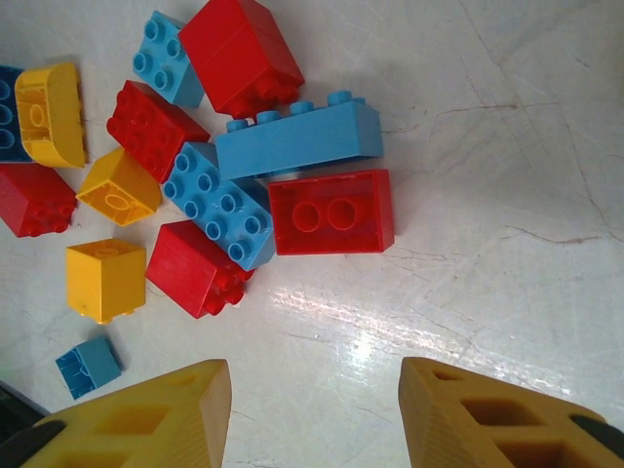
> With the photo rotated by two full turns, is the long blue brick at pixel column 341, row 132 to the left or right of the yellow brick at pixel column 104, row 268?
Right
> Would the long blue brick at pixel column 341, row 132 need a longer hook than the yellow brick at pixel column 104, row 268 to pull it in to the camera?
No
> With equal real widths, which would appear wider in the image: the long blue brick at pixel column 341, row 132 or the yellow brick at pixel column 104, row 268?
The long blue brick
> If the yellow brick at pixel column 104, row 268 were pushed sideways until it fit snugly against the long blue brick at pixel column 341, row 132, which way would it travel in the photo, right or left?
Right
